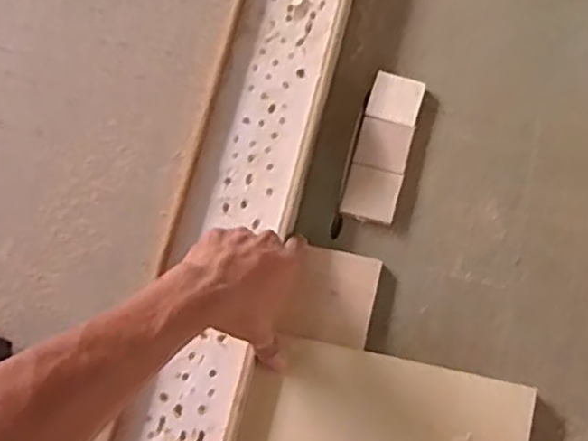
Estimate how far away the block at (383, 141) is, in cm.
69.7
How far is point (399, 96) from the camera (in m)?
0.71
